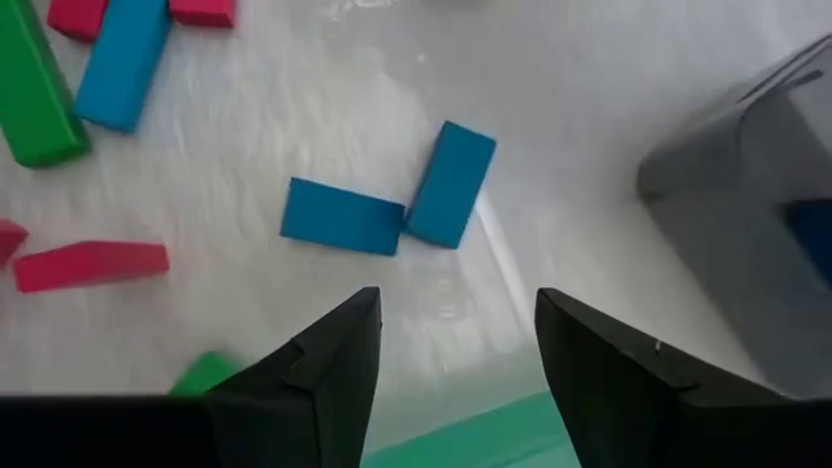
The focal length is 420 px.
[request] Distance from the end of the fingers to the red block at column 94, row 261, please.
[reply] 0.153m
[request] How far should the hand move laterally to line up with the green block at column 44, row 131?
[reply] left 0.198m
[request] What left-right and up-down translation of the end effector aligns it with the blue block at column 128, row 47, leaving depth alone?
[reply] left 0.158m / up 0.071m
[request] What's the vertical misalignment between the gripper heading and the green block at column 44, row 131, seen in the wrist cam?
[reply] up 0.031m
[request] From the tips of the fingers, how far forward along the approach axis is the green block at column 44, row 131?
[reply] 0.119m
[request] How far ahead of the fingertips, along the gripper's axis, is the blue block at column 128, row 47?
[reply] 0.136m
